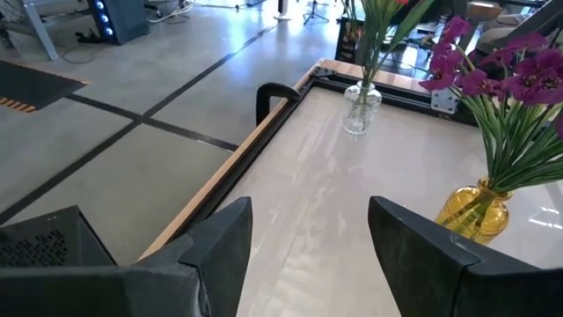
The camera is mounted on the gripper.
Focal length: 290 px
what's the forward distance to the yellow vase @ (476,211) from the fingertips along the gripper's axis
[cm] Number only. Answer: 19.4
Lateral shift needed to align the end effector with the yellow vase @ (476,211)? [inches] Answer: right 8.4
